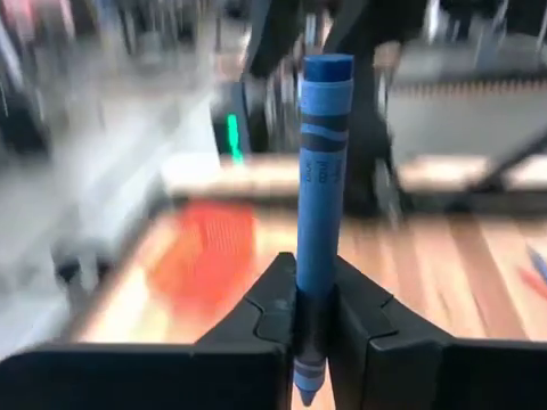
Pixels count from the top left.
Q1. Quick one: the spot at pixel (112, 218) nearer the lens than the blue crayon at (318, 195)?
A1. no

Q2. Relative to the camera, is the spot at pixel (54, 88) nearer than the spot at pixel (437, 85)?
A2. no

Q3. Work out how far the spot at pixel (437, 85) is from the blue crayon at (318, 195). Give it in m.
A3. Going straight from the spot at pixel (437, 85) to the blue crayon at (318, 195) covers 4.0 metres.

Q4. Report the depth value at the spot at pixel (504, 235). Give it in m.
A4. The picture puts the spot at pixel (504, 235) at a depth of 0.5 metres.

Q5. Between the spot at pixel (54, 88) and the spot at pixel (411, 292), what's the distance in m?
A5. The Euclidean distance from the spot at pixel (54, 88) to the spot at pixel (411, 292) measures 5.2 metres.

Q6. How far into the scene is the spot at pixel (482, 328), counting from the camera in m?
A6. From where the picture was taken, the spot at pixel (482, 328) is about 0.4 metres away.

Q7. what depth is the spot at pixel (120, 101) at
Give it in m.
A7. Seen from the camera, the spot at pixel (120, 101) lies at a depth of 4.3 metres.

